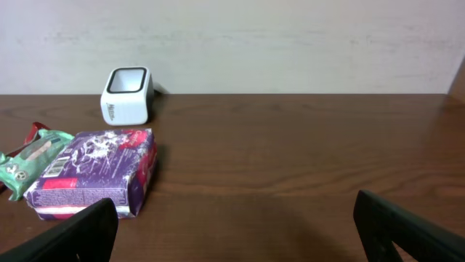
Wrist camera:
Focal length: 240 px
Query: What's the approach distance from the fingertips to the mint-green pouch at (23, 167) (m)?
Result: 0.194 m
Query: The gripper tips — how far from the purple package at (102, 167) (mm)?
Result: 242 mm
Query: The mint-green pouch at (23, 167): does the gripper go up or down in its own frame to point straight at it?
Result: down
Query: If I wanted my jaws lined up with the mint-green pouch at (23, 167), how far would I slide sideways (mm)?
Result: left 283 mm
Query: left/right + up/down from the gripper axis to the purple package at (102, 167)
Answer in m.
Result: left 0.154 m, down 0.087 m
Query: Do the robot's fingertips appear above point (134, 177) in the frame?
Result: no
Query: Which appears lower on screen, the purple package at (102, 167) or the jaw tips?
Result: the jaw tips
